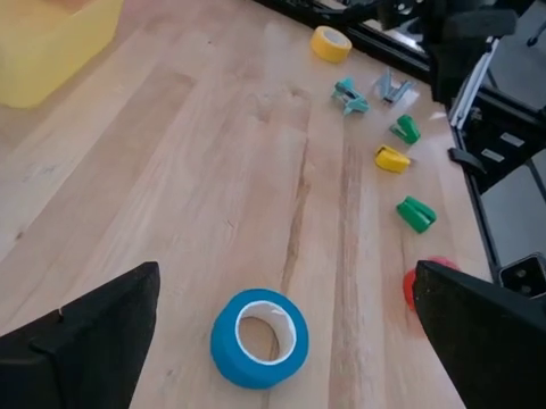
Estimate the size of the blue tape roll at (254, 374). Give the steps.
Actual size ≈ 6.5 cm
Edge pixels: (223, 375), (294, 305)
Apparent size = √((294 − 223)² + (375 − 305)²) = 100 px
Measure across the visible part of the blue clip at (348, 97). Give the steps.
Actual size ≈ 4.7 cm
Edge pixels: (338, 82), (358, 111)
Apparent size = √((358 − 338)² + (111 − 82)²) = 35 px
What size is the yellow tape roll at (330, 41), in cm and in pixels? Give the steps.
Actual size ≈ 5.7 cm
Edge pixels: (313, 36), (347, 53)
Apparent size = √((347 − 313)² + (53 − 36)²) = 38 px
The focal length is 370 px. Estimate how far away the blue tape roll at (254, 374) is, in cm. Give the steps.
Distance = focal length × actual size / apparent size = 370 × 6.5 / 100 = 24.1 cm
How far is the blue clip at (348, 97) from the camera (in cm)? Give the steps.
Distance = focal length × actual size / apparent size = 370 × 4.7 / 35 = 49.7 cm
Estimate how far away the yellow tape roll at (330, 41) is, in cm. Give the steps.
Distance = focal length × actual size / apparent size = 370 × 5.7 / 38 = 55.5 cm
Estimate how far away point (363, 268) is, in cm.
33.2
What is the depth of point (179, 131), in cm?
35.8
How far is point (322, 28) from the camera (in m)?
0.57
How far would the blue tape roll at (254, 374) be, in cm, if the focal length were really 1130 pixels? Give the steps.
Distance = focal length × actual size / apparent size = 1130 × 6.5 / 100 = 73.5 cm
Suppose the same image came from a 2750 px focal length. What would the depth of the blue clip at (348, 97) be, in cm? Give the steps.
Distance = focal length × actual size / apparent size = 2750 × 4.7 / 35 = 369.3 cm
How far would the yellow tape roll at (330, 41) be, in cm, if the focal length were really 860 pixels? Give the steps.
Distance = focal length × actual size / apparent size = 860 × 5.7 / 38 = 129.0 cm
